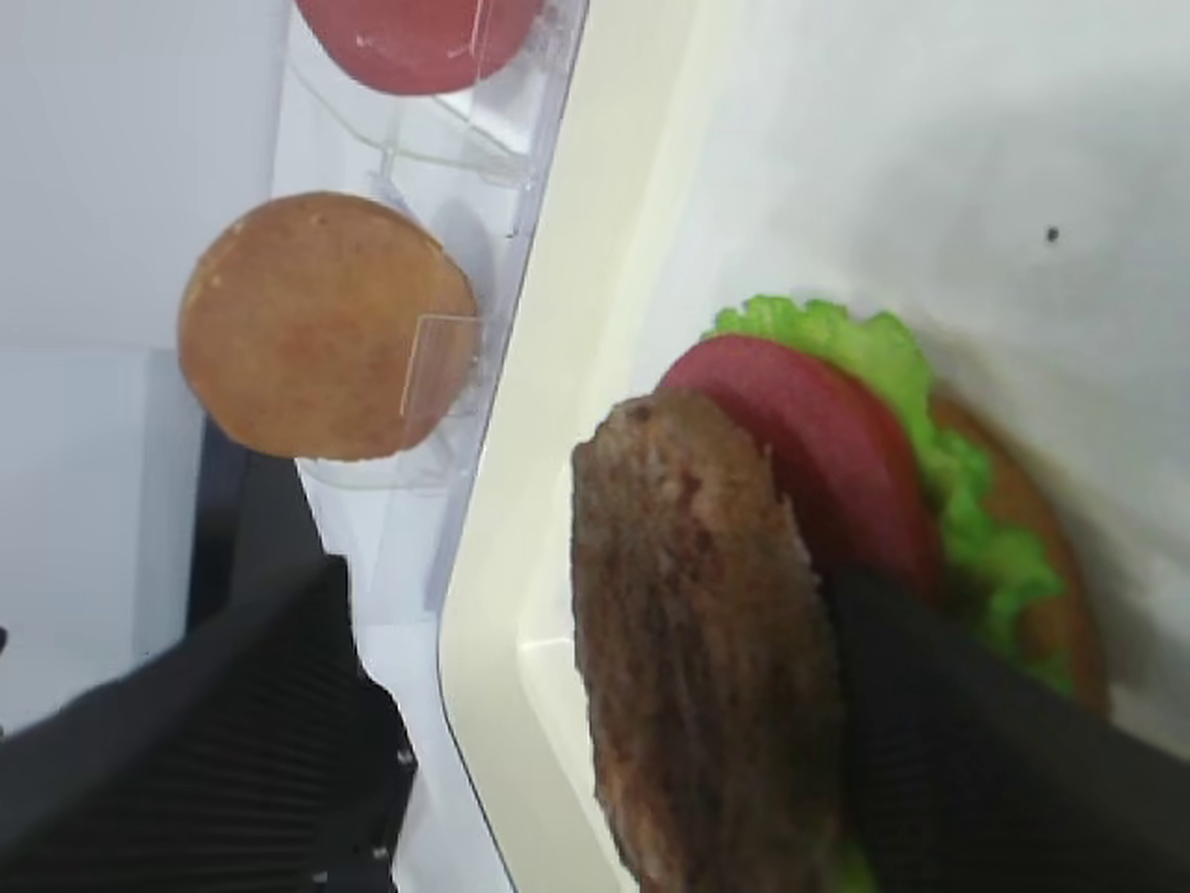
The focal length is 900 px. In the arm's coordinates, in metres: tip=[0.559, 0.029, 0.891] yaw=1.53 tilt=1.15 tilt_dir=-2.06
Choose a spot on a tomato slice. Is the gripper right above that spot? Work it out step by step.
Tomato slice: at (819, 456)
Going straight down, the gripper lands at: (681, 597)
Offset right in the image ≈ 0.003 m
Offset up in the image ≈ 0.020 m
Image right, in the arm's axes = (cos(yaw), sin(yaw)) = (cos(1.53), sin(1.53)) = (0.041, 0.999)
Image up, in the arm's axes = (-sin(yaw), cos(yaw)) = (-0.999, 0.041)
Move = offset right · image right + offset up · image up = 0.003 · (0.041, 0.999) + 0.020 · (-0.999, 0.041) = (-0.020, 0.004) m
New position = tip + move = (0.559, 0.029) + (-0.020, 0.004) = (0.539, 0.033) m
Length of the move = √((-0.020)² + 0.004²) = 0.02040 m
Lined up (within 0.02 m)? 0.02040 ≥ 0.02, so no
